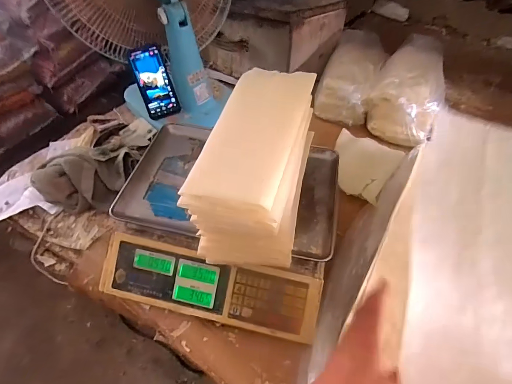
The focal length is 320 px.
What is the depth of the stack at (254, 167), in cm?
46.8
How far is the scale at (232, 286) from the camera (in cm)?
54.5
